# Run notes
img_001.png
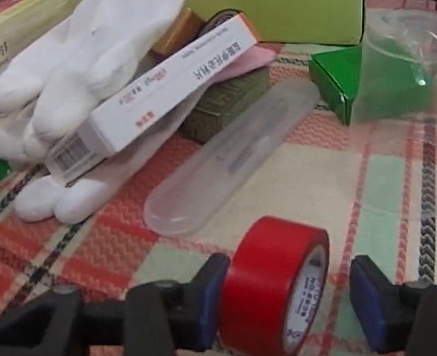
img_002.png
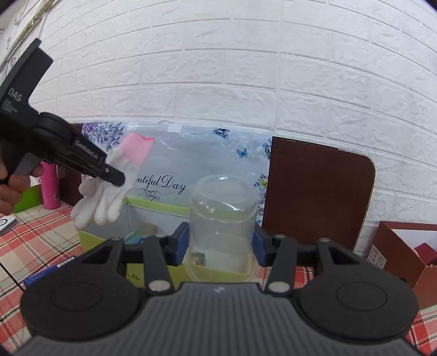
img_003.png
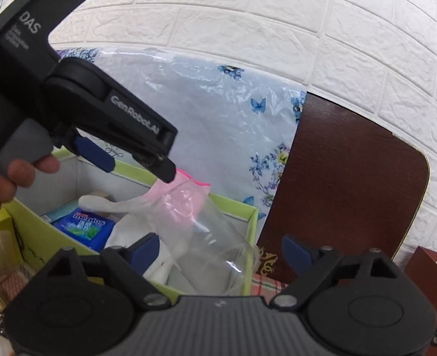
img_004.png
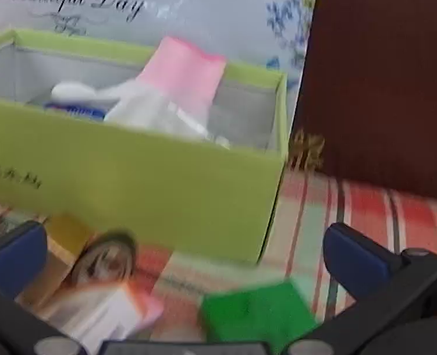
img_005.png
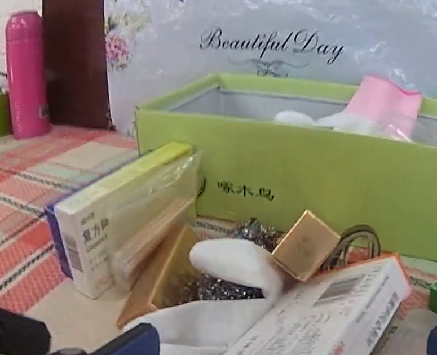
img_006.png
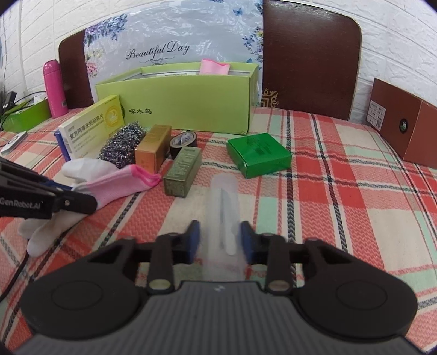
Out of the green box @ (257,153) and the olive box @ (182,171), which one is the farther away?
green box
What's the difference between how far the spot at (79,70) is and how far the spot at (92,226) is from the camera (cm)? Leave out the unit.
29.1
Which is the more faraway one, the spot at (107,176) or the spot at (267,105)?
spot at (267,105)
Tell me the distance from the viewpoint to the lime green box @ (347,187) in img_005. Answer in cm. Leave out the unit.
29.0
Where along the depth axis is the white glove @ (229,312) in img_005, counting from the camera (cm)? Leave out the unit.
20.4
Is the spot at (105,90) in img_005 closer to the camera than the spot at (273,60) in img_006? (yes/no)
no
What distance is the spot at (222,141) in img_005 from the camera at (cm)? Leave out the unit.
31.8
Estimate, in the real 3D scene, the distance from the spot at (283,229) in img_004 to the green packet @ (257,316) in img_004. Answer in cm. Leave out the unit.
10.8
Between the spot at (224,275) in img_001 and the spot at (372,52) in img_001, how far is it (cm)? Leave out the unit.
10.4
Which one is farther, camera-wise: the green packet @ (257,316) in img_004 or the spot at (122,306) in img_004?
green packet @ (257,316) in img_004
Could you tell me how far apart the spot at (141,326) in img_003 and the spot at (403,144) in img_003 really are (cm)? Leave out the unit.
31.5
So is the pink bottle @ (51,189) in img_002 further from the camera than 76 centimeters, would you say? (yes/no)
no
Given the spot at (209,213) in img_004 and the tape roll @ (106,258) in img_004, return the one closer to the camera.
tape roll @ (106,258) in img_004
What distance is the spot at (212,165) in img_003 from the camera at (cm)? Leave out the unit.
27.3
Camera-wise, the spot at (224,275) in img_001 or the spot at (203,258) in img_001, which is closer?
spot at (224,275) in img_001
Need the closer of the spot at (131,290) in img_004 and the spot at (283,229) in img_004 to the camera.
spot at (131,290) in img_004
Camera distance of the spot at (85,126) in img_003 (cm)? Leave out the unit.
12.2
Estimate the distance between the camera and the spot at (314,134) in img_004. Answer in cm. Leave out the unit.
41.1
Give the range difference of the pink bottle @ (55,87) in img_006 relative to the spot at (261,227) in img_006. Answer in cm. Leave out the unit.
26.8
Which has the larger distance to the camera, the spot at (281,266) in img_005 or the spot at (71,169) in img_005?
spot at (71,169) in img_005
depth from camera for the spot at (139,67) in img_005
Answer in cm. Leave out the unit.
55.4
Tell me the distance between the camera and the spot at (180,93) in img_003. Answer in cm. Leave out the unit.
26.4
